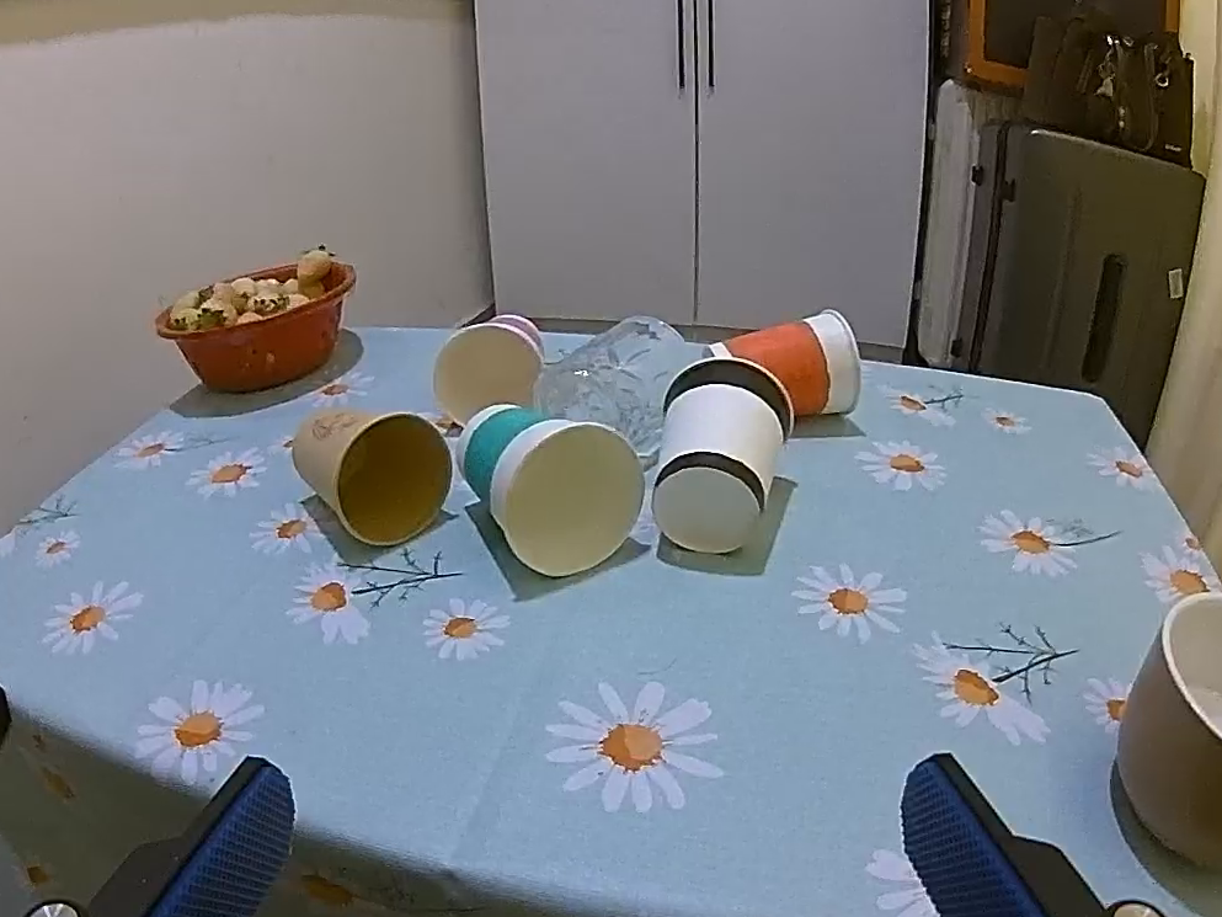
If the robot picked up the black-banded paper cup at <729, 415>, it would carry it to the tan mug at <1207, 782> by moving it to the right in the frame.
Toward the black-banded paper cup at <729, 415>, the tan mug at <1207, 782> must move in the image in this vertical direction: up.
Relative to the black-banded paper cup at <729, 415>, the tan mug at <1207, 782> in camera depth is closer.
